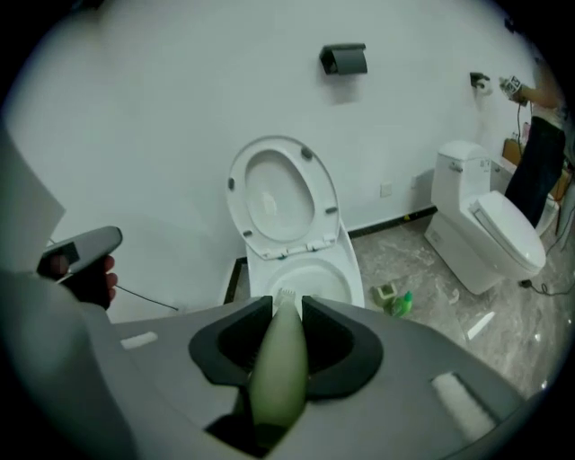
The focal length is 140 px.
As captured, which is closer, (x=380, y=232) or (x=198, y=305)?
(x=198, y=305)

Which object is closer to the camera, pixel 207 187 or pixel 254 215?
pixel 254 215

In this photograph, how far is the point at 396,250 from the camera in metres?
0.751

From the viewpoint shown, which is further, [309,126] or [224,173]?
[224,173]

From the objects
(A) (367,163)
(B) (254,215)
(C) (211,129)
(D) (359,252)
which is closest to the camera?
(B) (254,215)

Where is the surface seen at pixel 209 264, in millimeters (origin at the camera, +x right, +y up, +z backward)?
(-532, -240, -844)

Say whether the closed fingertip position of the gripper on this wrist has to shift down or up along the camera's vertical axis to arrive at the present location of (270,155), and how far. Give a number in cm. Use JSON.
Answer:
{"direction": "up", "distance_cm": 27.5}

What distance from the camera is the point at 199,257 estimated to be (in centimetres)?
77.5

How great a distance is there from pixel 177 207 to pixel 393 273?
1.359 metres

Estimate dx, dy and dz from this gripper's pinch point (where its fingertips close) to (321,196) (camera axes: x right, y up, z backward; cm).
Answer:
(11.1, 15.6, -29.5)

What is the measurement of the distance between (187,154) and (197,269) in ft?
2.238

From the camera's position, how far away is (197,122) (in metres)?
0.501

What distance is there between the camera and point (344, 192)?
2.418ft

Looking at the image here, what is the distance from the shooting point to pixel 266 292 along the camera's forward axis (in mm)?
486

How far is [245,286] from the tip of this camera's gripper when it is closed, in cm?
102.0

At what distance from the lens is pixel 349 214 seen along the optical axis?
32.41 inches

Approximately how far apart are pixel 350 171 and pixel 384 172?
0.216 m

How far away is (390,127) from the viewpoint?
495mm

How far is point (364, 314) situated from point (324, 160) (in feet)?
2.328

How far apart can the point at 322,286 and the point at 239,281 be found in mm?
778

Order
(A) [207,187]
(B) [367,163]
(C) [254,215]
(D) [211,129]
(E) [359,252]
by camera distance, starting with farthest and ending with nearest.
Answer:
(E) [359,252] > (A) [207,187] > (B) [367,163] > (D) [211,129] > (C) [254,215]

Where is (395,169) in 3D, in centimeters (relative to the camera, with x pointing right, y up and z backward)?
(63.7, 35.5, -63.1)

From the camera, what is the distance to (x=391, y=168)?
2.071 ft

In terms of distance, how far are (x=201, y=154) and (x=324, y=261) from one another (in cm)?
81.2

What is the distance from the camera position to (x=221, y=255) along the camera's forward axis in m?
0.974

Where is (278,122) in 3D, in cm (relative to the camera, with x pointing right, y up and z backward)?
(-3.8, 49.7, -53.1)

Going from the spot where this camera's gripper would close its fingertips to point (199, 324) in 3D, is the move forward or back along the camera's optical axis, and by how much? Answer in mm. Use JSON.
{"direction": "back", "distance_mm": 52}
